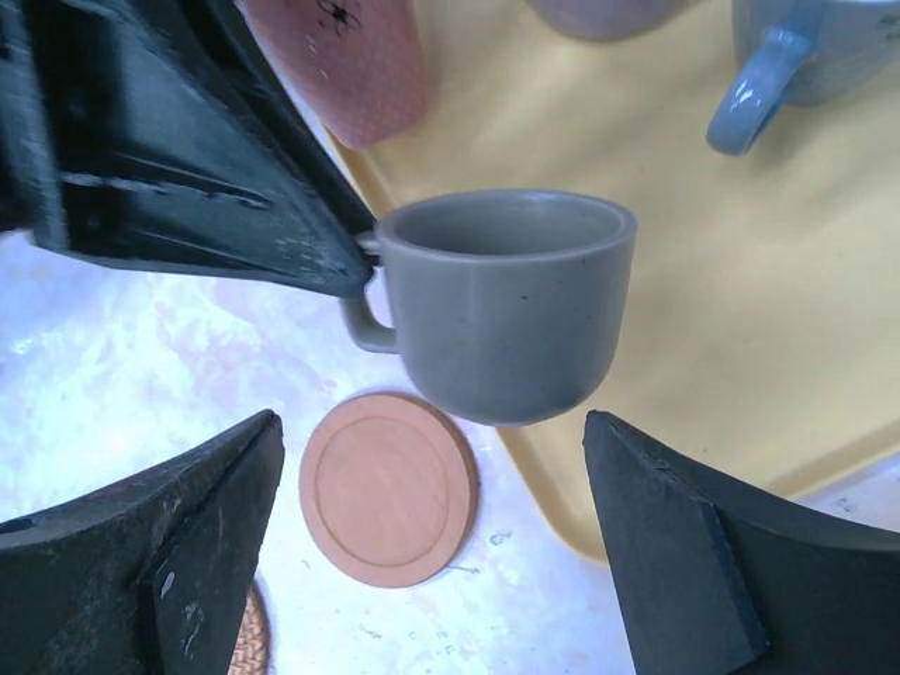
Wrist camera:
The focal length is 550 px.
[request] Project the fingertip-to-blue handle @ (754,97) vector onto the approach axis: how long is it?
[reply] It's 0.07 metres.
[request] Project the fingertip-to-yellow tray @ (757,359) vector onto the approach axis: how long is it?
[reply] It's 0.05 metres.
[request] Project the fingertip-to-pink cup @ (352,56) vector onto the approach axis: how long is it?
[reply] It's 0.14 metres.
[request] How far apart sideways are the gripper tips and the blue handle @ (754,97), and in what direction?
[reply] Approximately 0.09 metres to the right.
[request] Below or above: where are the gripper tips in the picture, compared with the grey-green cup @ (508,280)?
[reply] In the picture, the gripper tips are below the grey-green cup @ (508,280).
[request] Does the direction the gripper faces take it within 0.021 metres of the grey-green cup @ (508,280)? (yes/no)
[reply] No.
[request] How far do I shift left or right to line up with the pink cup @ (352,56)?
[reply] That's 0.03 metres to the left.
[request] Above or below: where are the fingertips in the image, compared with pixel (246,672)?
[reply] In the image, the fingertips are above pixel (246,672).
